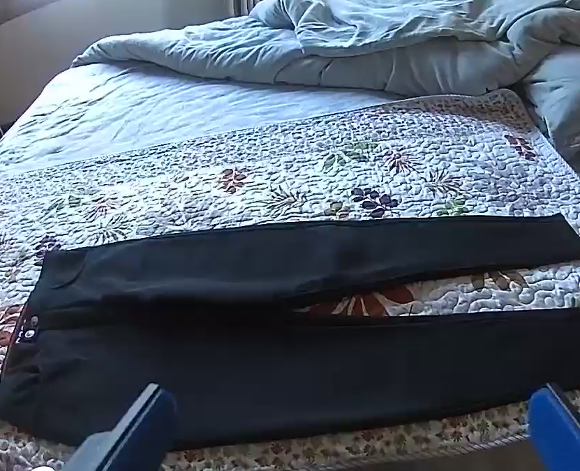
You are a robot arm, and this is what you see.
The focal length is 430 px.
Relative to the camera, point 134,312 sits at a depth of 584mm.
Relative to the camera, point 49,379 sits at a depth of 502mm.
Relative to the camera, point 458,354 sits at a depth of 478mm.
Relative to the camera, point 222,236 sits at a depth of 692mm.
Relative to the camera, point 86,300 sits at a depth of 605mm.
